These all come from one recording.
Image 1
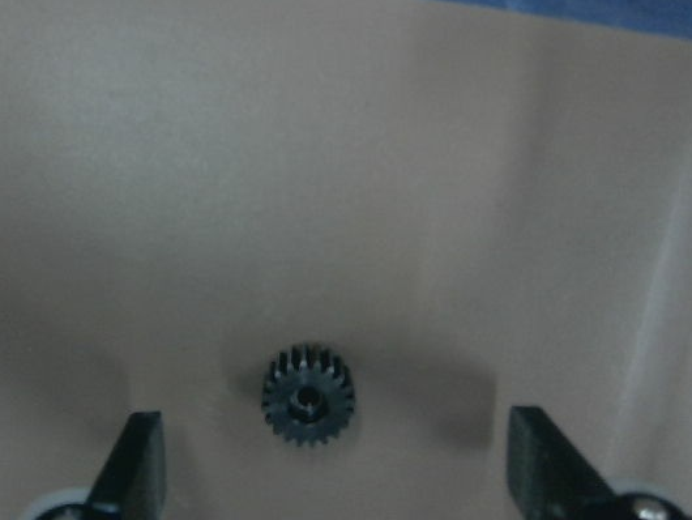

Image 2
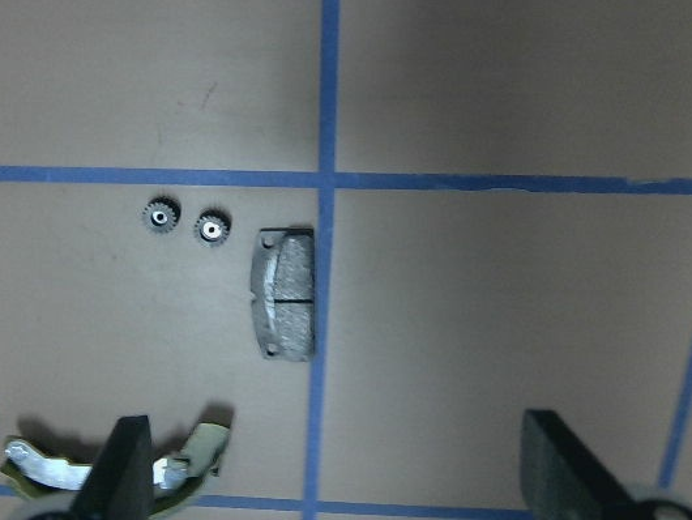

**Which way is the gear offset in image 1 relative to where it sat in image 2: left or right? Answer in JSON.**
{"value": "right"}

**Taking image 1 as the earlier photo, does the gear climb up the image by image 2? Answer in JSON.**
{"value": "yes"}

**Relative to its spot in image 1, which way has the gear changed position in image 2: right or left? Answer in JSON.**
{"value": "left"}

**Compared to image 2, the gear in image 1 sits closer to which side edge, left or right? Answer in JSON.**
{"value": "right"}

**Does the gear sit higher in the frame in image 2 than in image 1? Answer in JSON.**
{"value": "yes"}

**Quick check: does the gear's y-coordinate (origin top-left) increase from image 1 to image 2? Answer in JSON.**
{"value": "no"}

